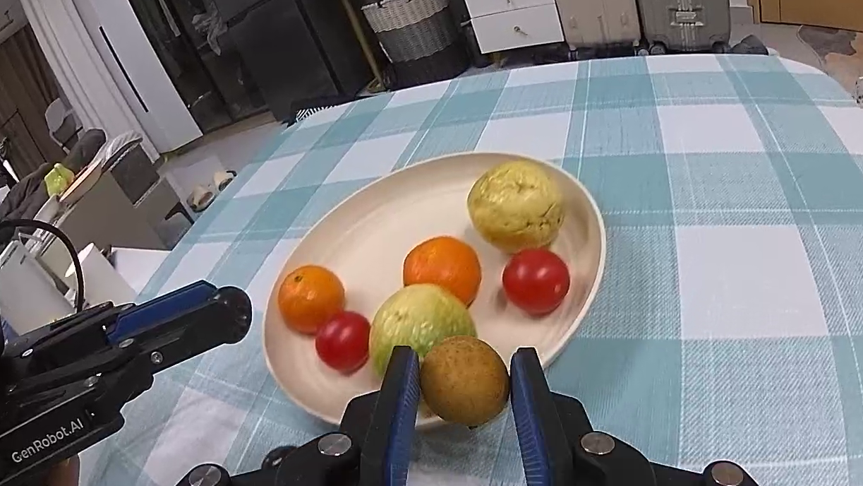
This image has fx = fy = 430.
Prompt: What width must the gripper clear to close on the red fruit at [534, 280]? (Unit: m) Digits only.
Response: 0.03

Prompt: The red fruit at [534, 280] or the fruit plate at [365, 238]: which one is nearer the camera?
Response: red fruit

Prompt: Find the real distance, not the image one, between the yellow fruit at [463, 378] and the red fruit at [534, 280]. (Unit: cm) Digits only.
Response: 10

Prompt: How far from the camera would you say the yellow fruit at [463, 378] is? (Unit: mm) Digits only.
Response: 124

